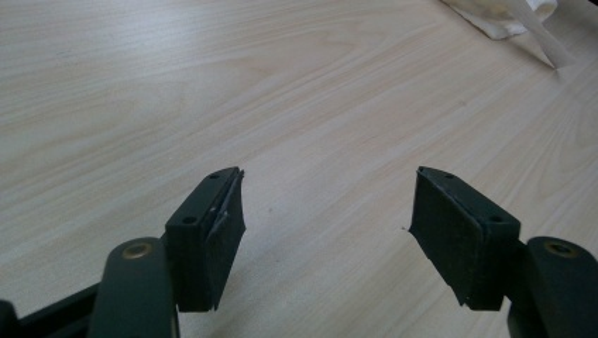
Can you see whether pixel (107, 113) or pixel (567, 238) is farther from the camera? pixel (567, 238)
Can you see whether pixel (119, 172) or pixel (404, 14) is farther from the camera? pixel (404, 14)
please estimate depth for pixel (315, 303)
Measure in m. 0.132
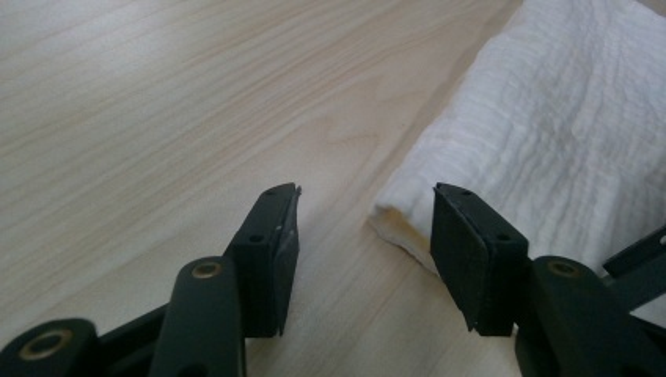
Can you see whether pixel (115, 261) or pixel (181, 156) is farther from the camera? pixel (181, 156)
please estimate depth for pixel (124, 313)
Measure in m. 0.105
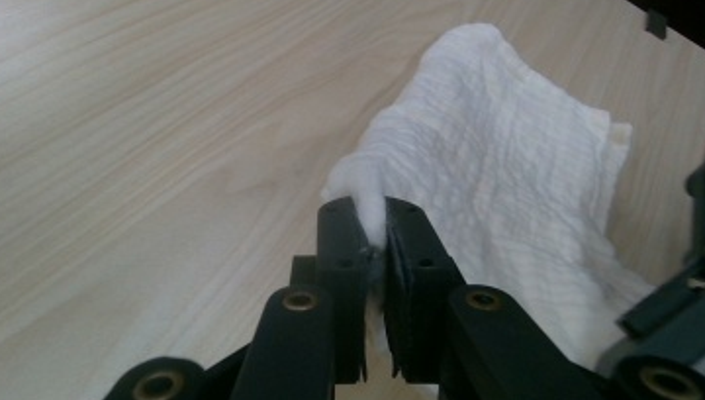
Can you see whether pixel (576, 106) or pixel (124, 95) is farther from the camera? pixel (576, 106)
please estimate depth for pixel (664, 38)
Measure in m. 0.425
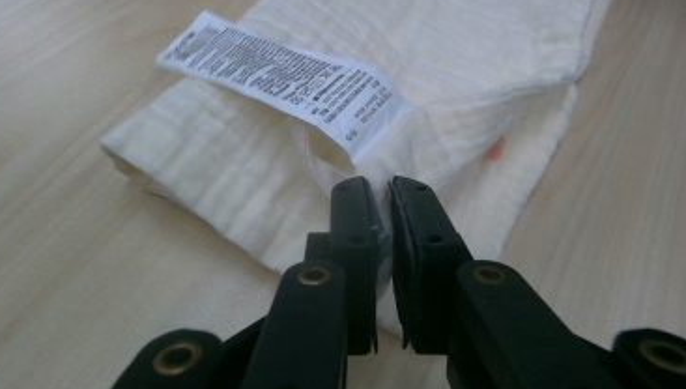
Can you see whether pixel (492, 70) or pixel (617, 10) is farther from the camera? pixel (617, 10)
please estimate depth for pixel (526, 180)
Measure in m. 0.155
